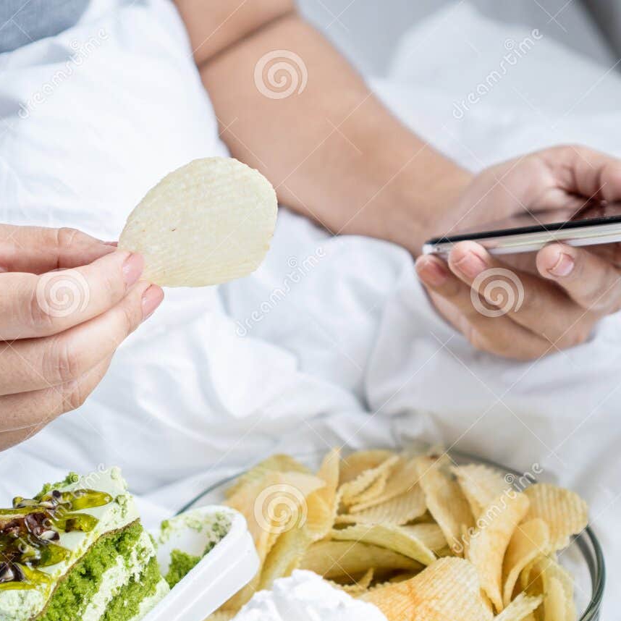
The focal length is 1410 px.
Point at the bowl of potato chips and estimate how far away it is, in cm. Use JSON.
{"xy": [425, 563], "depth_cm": 51.1}
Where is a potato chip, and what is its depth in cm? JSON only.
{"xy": [203, 224], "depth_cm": 48.3}
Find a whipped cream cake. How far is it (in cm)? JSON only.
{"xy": [41, 586], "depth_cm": 43.3}
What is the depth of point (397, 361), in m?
0.61
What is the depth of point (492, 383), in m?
0.58
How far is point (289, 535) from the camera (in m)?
0.51
